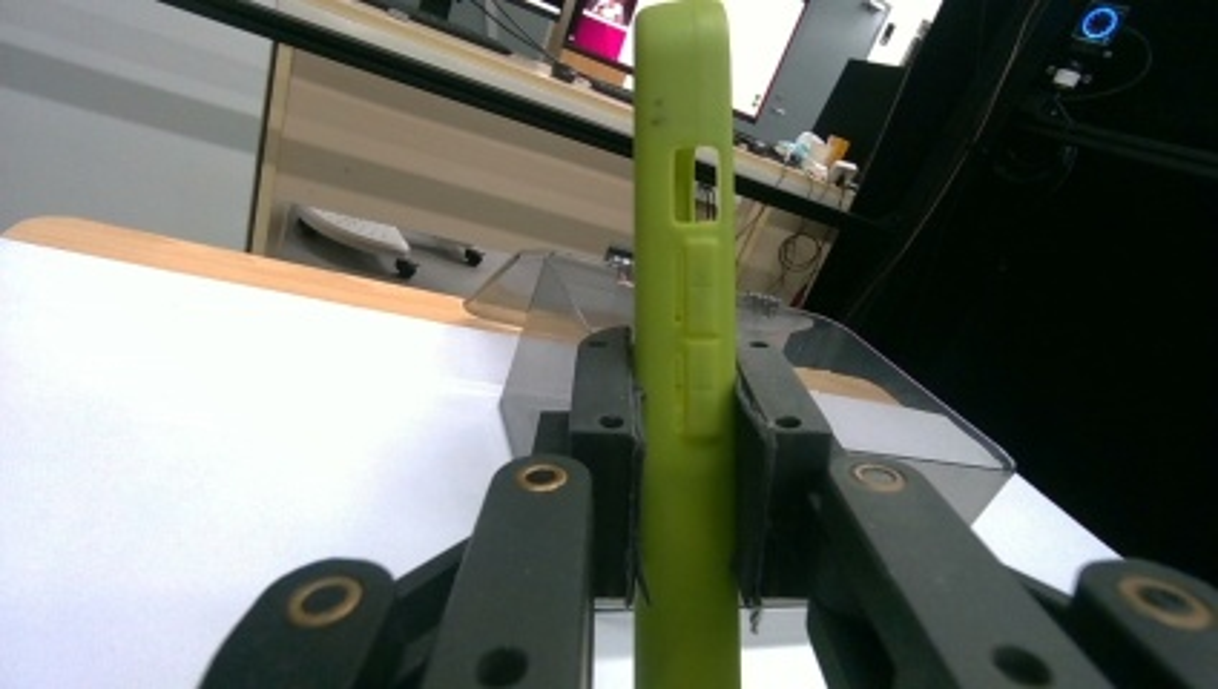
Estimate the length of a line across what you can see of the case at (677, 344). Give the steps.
True size ≈ 1.4 cm
Endpoints: (636, 345), (733, 344)
Apparent size = sqrt((733 - 636)^2 + (345 - 344)^2) = 97 px
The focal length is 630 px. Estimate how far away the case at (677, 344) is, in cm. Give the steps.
Distance from the camera = focal length * true size / apparent size = 630 * 1.4 / 97 = 9.1 cm
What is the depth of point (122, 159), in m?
1.193
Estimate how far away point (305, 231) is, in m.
1.993
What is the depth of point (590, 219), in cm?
157.0
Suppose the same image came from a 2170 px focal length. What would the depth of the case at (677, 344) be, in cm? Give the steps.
Distance from the camera = focal length * true size / apparent size = 2170 * 1.4 / 97 = 31.3 cm
